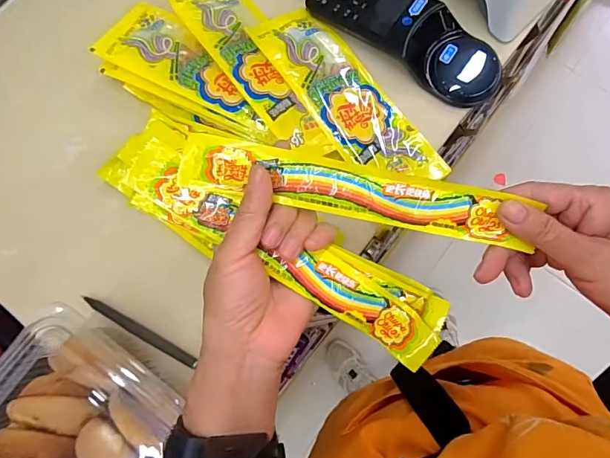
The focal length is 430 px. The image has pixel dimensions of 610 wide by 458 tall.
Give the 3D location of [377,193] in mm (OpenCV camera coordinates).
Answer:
(48, -24, 275)

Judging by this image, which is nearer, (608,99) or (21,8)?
(21,8)

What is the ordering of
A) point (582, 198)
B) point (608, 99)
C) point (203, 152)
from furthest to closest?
point (608, 99) > point (203, 152) > point (582, 198)

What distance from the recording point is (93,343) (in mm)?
363

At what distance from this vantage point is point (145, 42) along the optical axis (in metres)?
0.439

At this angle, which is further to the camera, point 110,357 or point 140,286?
point 140,286

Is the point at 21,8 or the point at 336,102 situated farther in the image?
the point at 21,8

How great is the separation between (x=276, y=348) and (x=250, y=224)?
80mm

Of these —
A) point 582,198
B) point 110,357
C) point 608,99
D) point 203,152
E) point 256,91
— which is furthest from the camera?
point 608,99

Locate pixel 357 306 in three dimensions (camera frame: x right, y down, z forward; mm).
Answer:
(38, 53, 301)

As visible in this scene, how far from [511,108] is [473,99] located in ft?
3.539

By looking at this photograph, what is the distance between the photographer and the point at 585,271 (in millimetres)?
235

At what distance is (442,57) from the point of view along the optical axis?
1.358 feet

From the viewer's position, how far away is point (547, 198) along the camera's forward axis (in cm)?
25.4

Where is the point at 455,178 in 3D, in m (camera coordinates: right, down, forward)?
(0.524, -0.178, 1.413)

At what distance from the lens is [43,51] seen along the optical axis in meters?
0.488

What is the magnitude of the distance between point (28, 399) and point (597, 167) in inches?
59.47

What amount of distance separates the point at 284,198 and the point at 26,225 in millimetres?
318

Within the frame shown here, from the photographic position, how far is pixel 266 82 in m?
0.418

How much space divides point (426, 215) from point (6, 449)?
0.363 meters

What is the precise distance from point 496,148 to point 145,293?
127.7 centimetres

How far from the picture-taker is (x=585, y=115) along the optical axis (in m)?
1.278

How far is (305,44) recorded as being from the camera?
434 millimetres
